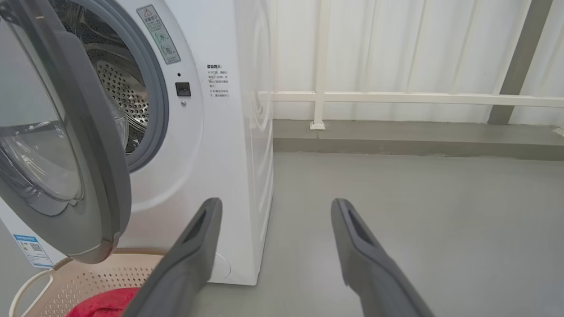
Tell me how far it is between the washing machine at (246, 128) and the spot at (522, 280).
785 mm
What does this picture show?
A white front-loading washing machine stands with its door open beside a basket holding red fabric, with two gripper fingers in the foreground.
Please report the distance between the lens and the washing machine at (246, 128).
478 mm
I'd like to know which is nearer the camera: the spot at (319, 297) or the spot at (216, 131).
The spot at (216, 131)
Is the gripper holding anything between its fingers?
No, it's empty.
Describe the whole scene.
A white front-loading washer with its round door open is on the left, above a light pinkish-beige basket with something red in it. The floor is plain grey, and a white railing runs along a low ledge at the back. Two dark grey gripper fingers reach in from the bottom of the view.
